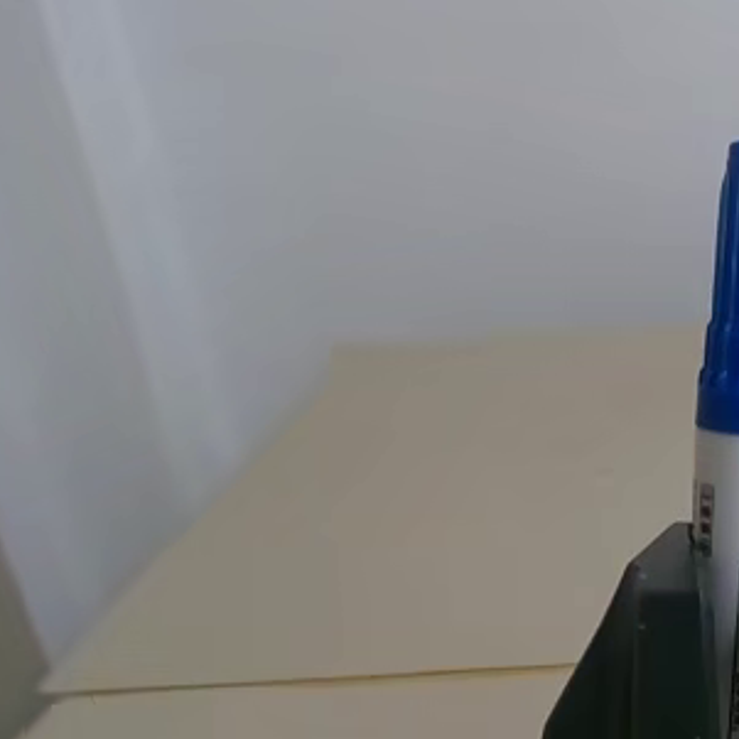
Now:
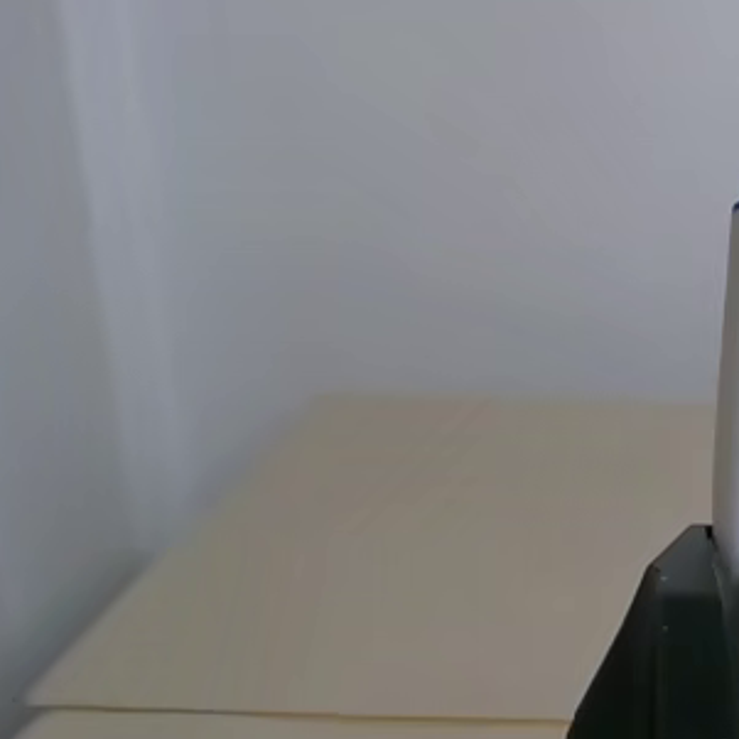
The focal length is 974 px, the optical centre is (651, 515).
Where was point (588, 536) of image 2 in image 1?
[618, 467]
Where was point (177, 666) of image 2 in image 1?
[193, 641]
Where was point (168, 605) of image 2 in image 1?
[185, 581]
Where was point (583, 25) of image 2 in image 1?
out of view
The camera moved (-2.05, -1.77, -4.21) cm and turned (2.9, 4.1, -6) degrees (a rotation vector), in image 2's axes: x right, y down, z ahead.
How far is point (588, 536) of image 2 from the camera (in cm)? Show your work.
In image 1: (618, 467)
Lens distortion: small
Without the rotation = (618, 467) rotated by (-2.9, -4.1, 6) degrees = (551, 509)
Disparity in x = 551 - 588 = -37 px
Pixels from centre = 551 - 651 = -100 px
Depth = (focal length * move right - pixels from centre * move ahead) / disparity = (974 * (-2.05) - (-100) * (-4.21)) / (-37) = (-1996.7 - 421) / (-37) = -2417.7 / (-37) = 65.3 cm
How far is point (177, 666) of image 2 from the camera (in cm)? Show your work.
In image 1: (193, 641)
Lens distortion: small
Without the rotation = (193, 641) rotated by (-2.9, -4.1, 6) degrees = (87, 643)
Disparity in x = 87 - 177 = -90 px
Pixels from centre = 87 - 651 = -564 px
Depth = (focal length * move right - pixels from centre * move ahead) / disparity = (974 * (-2.05) - (-564) * (-4.21)) / (-90) = (-1996.7 - 2374.44) / (-90) = -4371.14 / (-90) = 48.6 cm
